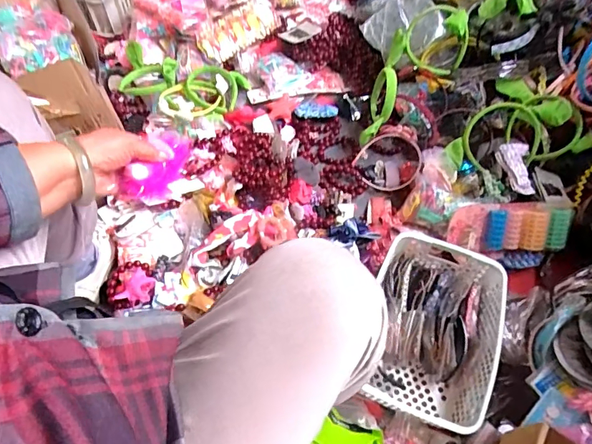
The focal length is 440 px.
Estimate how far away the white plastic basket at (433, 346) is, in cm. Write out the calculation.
Edges: (450, 243), (425, 423)
Real span ≈ 30.5 cm
Span in pixels = √((450 − 425)² + (423 − 243)²) = 182 px
Depth = focal length × real span / span in pixels = 440 × 30.5 / 182 = 73.7 cm
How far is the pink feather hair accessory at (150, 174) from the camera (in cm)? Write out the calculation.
Edges: (173, 131), (134, 199)
Real span ≈ 9.8 cm
Span in pixels = √((173 − 134)² + (199 − 131)²) = 78 px
Depth = focal length × real span / span in pixels = 440 × 9.8 / 78 = 55.3 cm
